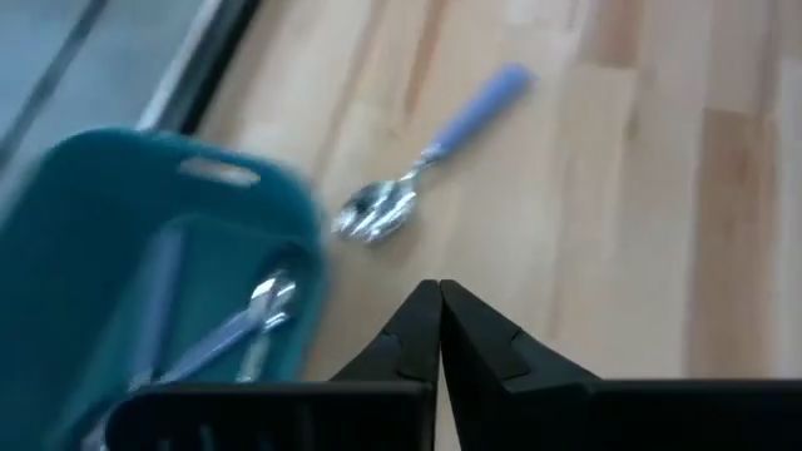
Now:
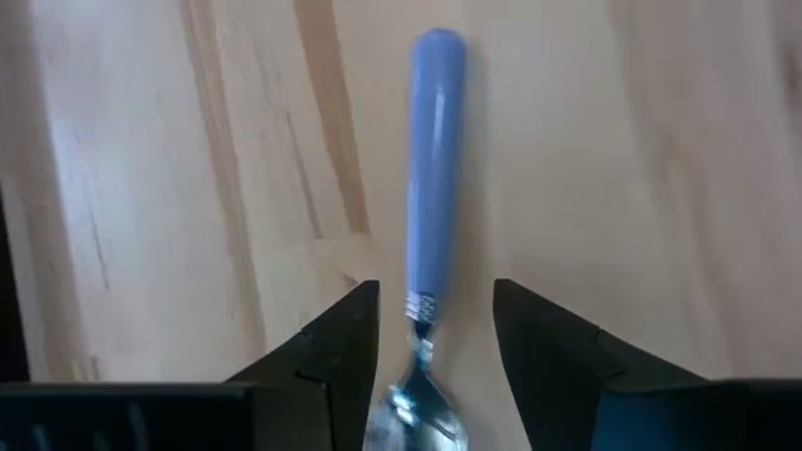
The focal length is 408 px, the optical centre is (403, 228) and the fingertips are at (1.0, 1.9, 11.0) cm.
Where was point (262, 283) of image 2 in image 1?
[348, 116]
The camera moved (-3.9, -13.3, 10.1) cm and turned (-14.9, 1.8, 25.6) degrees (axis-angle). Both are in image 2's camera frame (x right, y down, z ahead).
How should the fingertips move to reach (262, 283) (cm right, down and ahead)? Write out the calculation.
Same point in image 1: (348, 116)
Lens distortion: small
Corrected for the turn = (348, 116) rotated by (14.9, -1.8, -25.6) degrees = (256, 37)
Parallax in y = 37 − 283 = -246 px
Pixels from centre = 37 − 228 = -191 px
Depth = (focal length × move down − pixels from centre × move ahead) ÷ parallax = (408 × (-13.3) − (-191) × 10.1) ÷ (-246) = (-5426.4 − (-1929.1)) ÷ (-246) = -3497.3 ÷ (-246) = 14.2 cm
Right of the camera = (x − centre x) × depth ÷ focal length = (262 − 403) × 14.2 ÷ 408 = -4.9 cm
Down from the camera = (y − centre y) × depth ÷ focal length = (283 − 228) × 14.2 ÷ 408 = 1.9 cm
From the fingertips = (right, down, depth) − fingertips = (-4.9, 1.9, 14.2) − (1.0, 1.9, 11.0) = (-5.9, 0.0, 3.2) cm
Between the fingers? no
